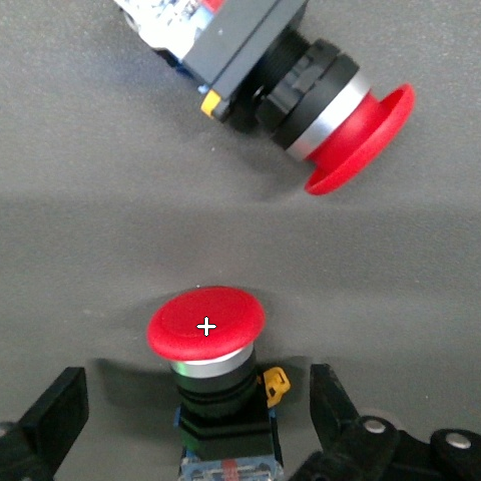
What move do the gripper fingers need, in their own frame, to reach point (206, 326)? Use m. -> 0.005 m to the right, 0.041 m up, 0.042 m back
